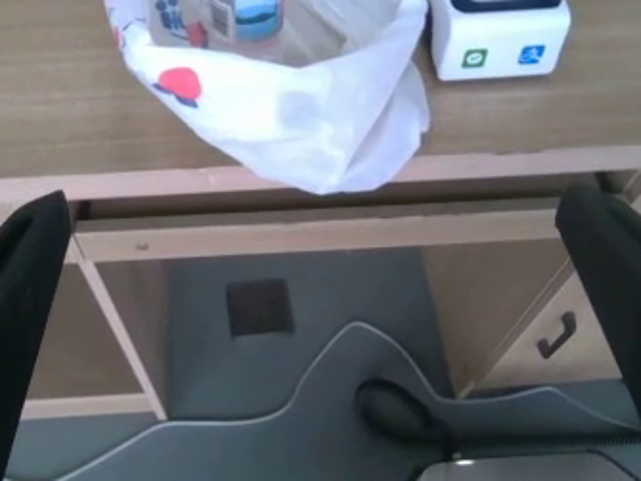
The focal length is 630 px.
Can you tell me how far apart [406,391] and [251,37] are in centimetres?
75.2

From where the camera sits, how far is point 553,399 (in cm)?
109.4

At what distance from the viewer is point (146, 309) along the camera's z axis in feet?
2.81

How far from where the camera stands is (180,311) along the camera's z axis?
1103 mm

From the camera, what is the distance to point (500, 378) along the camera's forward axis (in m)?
0.95

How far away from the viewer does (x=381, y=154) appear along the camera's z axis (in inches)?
16.75

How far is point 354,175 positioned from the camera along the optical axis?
409mm

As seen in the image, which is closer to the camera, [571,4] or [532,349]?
[571,4]

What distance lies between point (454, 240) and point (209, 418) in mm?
595

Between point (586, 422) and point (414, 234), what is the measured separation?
68.1 cm

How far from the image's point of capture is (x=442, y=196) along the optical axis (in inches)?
22.15

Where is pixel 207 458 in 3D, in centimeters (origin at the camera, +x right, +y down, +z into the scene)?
(-17.7, 34.1, 98.3)

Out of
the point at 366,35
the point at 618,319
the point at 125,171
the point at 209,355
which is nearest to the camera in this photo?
the point at 618,319

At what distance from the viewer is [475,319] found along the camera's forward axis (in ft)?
3.11

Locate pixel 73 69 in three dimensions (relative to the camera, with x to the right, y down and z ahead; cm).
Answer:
(-19.2, -13.2, 47.7)

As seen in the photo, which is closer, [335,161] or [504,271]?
[335,161]

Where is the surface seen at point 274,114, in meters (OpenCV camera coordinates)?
(-0.028, -0.074, 0.376)

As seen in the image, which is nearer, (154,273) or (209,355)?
(154,273)

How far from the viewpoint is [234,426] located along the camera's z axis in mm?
1012

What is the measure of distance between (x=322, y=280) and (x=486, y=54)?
71.7 centimetres

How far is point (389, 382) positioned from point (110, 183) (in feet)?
2.40

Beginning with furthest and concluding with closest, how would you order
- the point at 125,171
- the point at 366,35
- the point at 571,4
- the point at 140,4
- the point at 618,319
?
the point at 571,4 > the point at 366,35 > the point at 125,171 > the point at 140,4 > the point at 618,319

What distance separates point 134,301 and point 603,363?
0.66 metres
